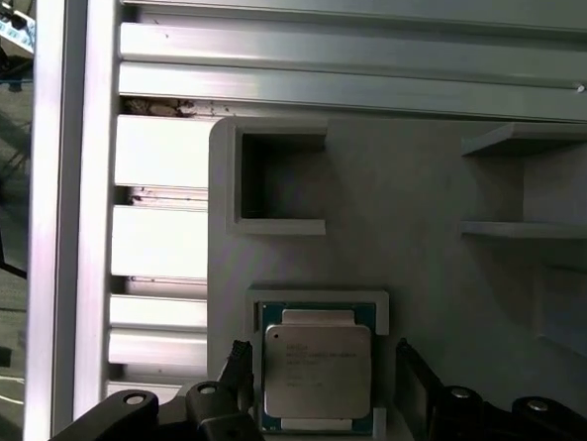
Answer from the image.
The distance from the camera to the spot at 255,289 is 0.158 meters.
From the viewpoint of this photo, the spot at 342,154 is 0.167 meters away.
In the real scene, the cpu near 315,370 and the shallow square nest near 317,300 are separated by 0.027 meters, point to point.
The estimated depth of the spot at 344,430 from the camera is 0.159 meters.
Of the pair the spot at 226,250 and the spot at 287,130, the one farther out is the spot at 226,250.
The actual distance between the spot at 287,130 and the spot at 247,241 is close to 0.056 meters.
